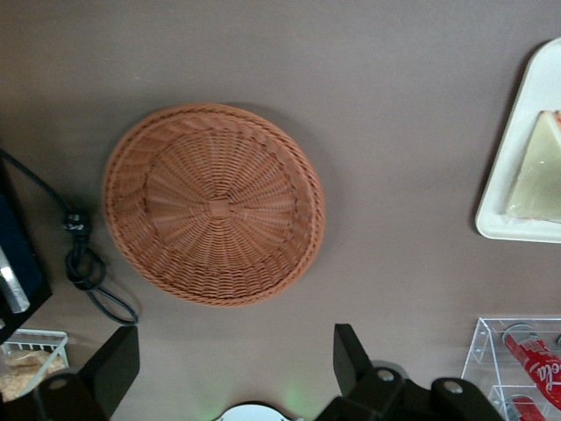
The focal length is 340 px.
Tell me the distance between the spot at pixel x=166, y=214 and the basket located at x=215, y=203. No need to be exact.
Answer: 76 mm
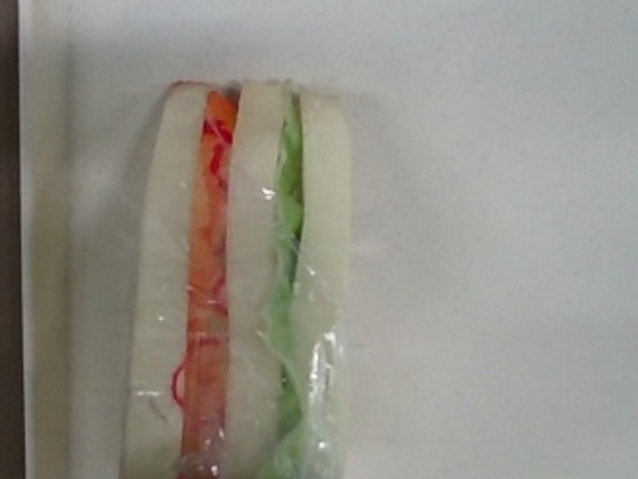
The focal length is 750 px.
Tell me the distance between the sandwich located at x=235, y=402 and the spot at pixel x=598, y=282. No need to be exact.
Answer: 138 mm
